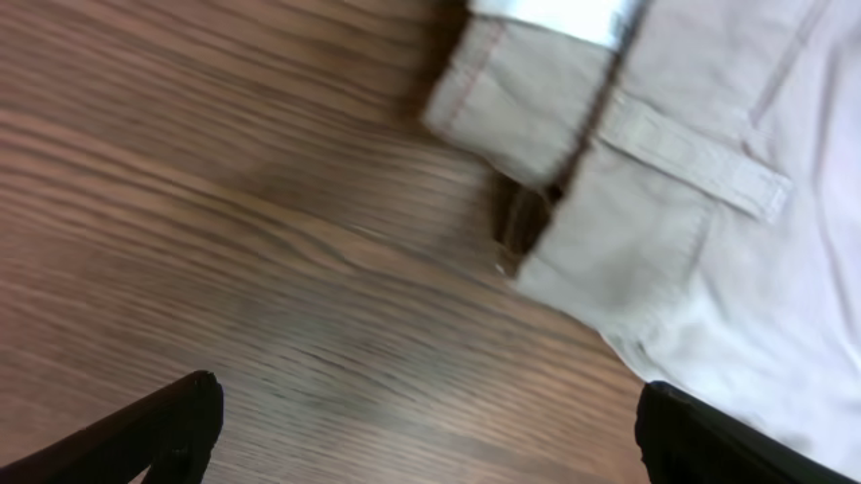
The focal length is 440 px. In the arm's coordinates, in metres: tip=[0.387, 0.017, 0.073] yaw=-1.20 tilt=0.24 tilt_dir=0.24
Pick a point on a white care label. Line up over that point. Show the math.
White care label: pixel (596, 20)
Going straight down, the gripper lands at: (423, 285)
Gap right in the picture ≈ 0.055 m
Gap up in the picture ≈ 0.095 m
Picture right, in the arm's axes = (cos(yaw), sin(yaw)) = (cos(-1.20), sin(-1.20)) = (0.362, -0.932)
Picture up, in the arm's axes = (-sin(yaw), cos(yaw)) = (0.932, 0.362)
Move = gap right * picture right + gap up * picture up = 0.055 * (0.362, -0.932) + 0.095 * (0.932, 0.362) = (0.108, -0.017) m
Goal = tip + move = (0.387, 0.017) + (0.108, -0.017) = (0.495, 0.000) m
Distance to move = sqrt(0.108^2 + (-0.017)^2) = 0.109 m
Lined up already (within 0.02 m)? 0.109 >= 0.02, so no
